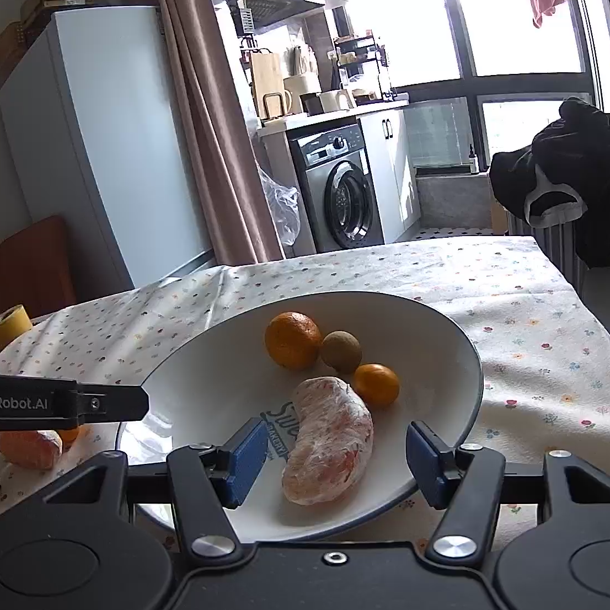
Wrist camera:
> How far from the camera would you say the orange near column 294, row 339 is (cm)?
About 26.4 cm.
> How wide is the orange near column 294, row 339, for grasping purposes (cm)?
Probably around 3.7 cm.
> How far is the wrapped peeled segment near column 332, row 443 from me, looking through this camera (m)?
0.191 m.
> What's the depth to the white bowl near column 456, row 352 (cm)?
Its depth is about 21.8 cm.
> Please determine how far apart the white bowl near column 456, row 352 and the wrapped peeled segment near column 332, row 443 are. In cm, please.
Straight line: 8.4 cm.
